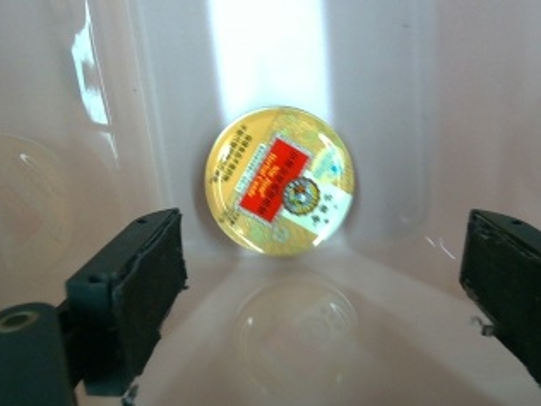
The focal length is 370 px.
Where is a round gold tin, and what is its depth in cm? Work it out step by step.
Pixel: (281, 180)
Edge pixels: (206, 180), (353, 180)
Apparent size = 353 - 206 = 147 px
Real size ≈ 6.8 cm
Distance = focal length × real size / apparent size = 370 × 6.8 / 147 = 17.1 cm
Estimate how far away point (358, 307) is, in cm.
21.5
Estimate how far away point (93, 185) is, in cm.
19.3
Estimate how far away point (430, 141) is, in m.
0.197
